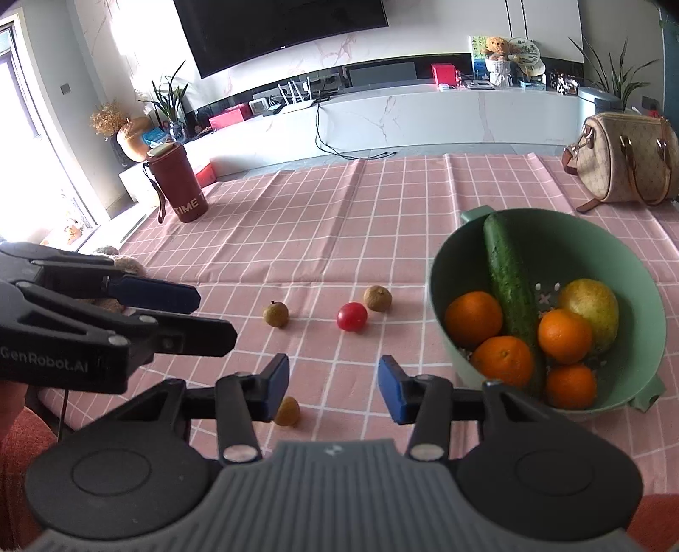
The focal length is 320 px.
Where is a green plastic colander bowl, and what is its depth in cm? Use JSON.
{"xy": [562, 248], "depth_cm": 24.1}
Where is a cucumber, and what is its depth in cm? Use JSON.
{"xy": [512, 290], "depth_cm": 21.3}
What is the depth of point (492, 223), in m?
0.24
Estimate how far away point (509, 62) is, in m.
1.19
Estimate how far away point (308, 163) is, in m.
1.70
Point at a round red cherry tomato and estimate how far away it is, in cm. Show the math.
Location: (352, 317)
Opposite edges: (337, 317), (367, 317)
Size in the image = 367 - 337 = 30 px
Actual size ≈ 2.8 cm
Depth = focal length · actual size / size in the image = 320 · 2.8 / 30 = 29.9 cm
